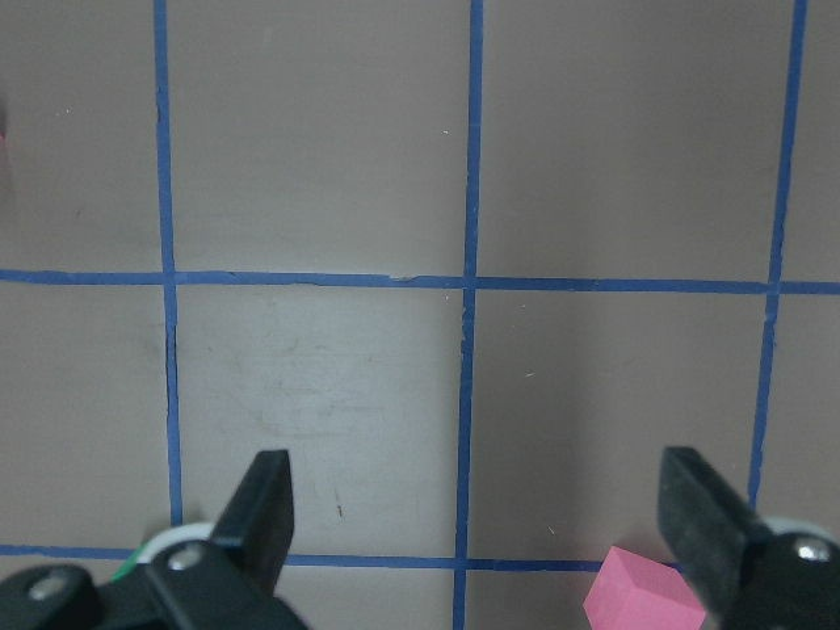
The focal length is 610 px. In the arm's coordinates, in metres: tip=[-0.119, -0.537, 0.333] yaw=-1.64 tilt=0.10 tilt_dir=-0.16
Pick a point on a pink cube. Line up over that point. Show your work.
Pink cube: at (637, 593)
Spot straight below the gripper: (451, 316)
Error right in the image ≈ 0.132 m
Error up in the image ≈ -0.200 m
Image right, in the arm's axes = (cos(yaw), sin(yaw)) = (cos(-1.64), sin(-1.64)) = (-0.069, -0.998)
Image up, in the arm's axes = (-sin(yaw), cos(yaw)) = (0.998, -0.069)
Move = error right × image right + error up × image up = 0.132 × (-0.069, -0.998) + (-0.200) × (0.998, -0.069) = (-0.209, -0.118) m
Target = tip + move = (-0.119, -0.537) + (-0.209, -0.118) = (-0.328, -0.655) m
Distance to move = √((-0.209)² + (-0.118)²) = 0.240 m
Already lined up (within 0.02 m)? 0.240 ≥ 0.02, so no
